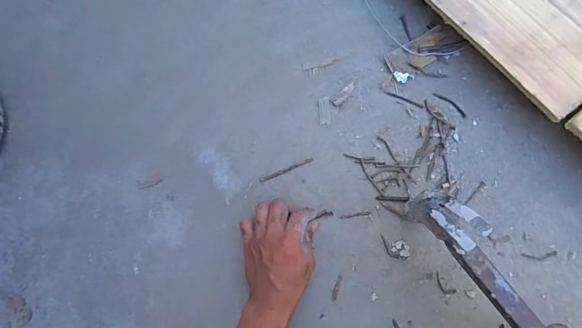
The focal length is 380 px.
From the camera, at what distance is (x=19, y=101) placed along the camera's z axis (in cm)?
54.3

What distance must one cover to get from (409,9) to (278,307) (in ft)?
1.25

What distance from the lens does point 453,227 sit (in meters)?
0.31

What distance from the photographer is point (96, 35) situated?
550 mm

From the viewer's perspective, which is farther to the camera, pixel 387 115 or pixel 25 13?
pixel 25 13

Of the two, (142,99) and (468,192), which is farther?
(142,99)

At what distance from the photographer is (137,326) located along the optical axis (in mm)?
489

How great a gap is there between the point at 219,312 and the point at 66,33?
448mm

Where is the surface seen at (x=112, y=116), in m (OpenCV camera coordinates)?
(-0.245, -0.065, 0.527)

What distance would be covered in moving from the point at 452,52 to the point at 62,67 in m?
0.53

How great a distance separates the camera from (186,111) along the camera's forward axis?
51.0cm

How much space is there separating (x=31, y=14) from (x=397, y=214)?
592 millimetres

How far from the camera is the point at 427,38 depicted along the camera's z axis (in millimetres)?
460

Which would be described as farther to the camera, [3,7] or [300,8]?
[3,7]

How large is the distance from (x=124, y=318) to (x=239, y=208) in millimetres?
205

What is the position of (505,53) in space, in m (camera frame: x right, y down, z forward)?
(0.223, -0.114, 0.399)

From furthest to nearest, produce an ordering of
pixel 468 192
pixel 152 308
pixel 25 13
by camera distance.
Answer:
pixel 25 13
pixel 152 308
pixel 468 192

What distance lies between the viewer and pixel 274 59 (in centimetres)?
49.8

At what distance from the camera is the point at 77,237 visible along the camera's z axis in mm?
504

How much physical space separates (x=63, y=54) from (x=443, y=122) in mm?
526

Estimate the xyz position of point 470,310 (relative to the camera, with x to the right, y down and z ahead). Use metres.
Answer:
(0.199, 0.162, 0.426)

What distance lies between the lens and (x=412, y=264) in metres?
0.44

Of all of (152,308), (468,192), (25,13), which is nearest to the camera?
(468,192)
